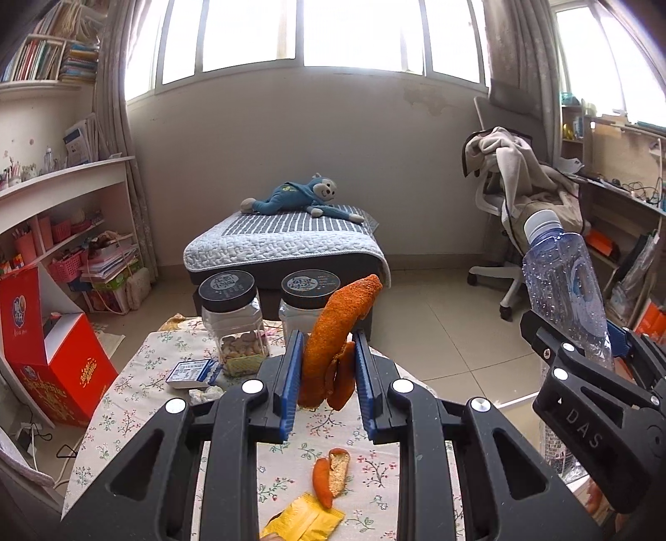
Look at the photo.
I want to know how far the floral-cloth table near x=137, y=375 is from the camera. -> 14.9 in
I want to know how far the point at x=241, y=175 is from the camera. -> 43.4 in
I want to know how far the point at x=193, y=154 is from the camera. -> 40.3 in
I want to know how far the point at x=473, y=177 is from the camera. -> 45.8 in
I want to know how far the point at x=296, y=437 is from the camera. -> 12.2 in
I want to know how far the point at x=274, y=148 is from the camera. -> 41.8 in
